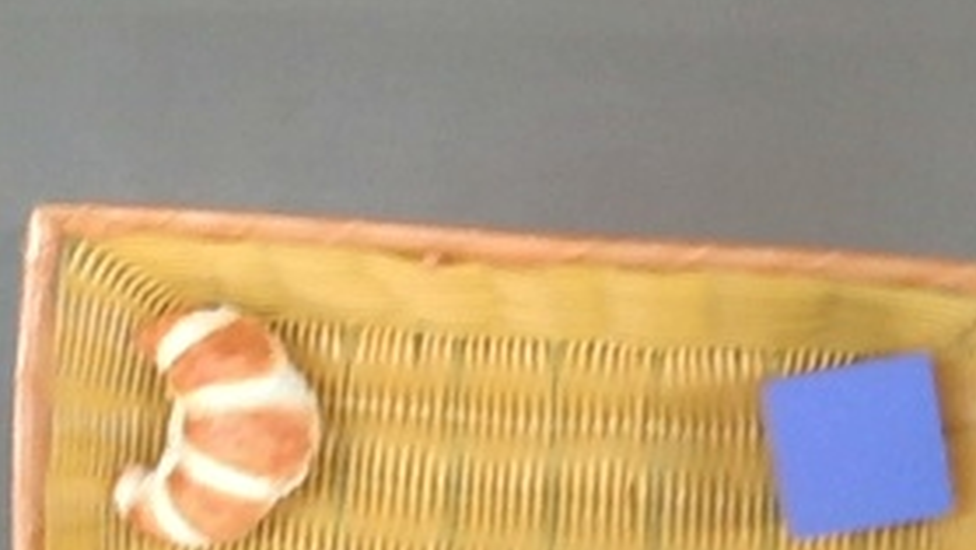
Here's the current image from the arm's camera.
### If the image is split into two equal columns numbered 0 and 1 from the right, which holds the purple block @ (x=855, y=436), column 1 or column 0?
Column 0.

### Which horizontal direction in the image must a gripper holding the purple block @ (x=855, y=436) go to deliver it to the croissant @ (x=243, y=404), right or left?
Left.

